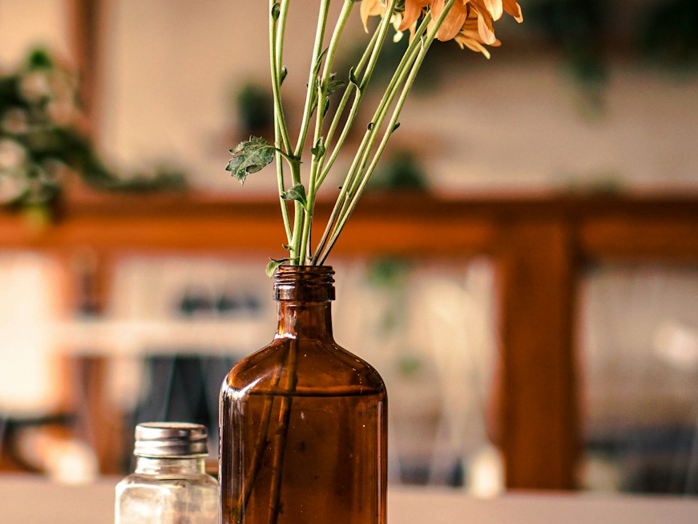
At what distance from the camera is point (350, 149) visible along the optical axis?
569 cm

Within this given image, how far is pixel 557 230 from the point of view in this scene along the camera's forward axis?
192 cm

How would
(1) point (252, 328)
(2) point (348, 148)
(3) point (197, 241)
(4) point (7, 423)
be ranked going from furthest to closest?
1. (2) point (348, 148)
2. (1) point (252, 328)
3. (4) point (7, 423)
4. (3) point (197, 241)

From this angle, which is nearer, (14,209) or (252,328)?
(14,209)

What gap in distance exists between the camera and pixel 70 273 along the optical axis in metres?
5.66

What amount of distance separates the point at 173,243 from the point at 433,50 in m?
3.93

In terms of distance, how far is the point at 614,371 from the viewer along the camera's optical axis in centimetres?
568

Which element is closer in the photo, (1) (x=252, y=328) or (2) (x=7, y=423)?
(2) (x=7, y=423)

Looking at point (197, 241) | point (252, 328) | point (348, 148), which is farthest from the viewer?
point (348, 148)

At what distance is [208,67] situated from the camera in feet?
19.3

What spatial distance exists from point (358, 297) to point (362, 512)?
508 cm

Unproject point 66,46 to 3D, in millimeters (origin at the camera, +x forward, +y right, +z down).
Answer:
(5718, -1357, -1032)

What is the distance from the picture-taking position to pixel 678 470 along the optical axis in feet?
13.3

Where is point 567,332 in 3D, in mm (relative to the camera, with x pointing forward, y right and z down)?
(1905, 335, 108)

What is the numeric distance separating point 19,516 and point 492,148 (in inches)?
195

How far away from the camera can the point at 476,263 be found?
13.5 ft

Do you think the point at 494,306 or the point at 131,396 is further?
the point at 131,396

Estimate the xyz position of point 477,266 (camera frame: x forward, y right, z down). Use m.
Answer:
(4.42, 0.46, 0.01)

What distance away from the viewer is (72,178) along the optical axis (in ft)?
7.56

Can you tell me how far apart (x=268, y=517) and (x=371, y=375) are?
10 centimetres

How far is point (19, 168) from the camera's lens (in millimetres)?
2080

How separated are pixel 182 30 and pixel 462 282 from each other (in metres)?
1.83

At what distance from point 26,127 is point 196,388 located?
2.05m
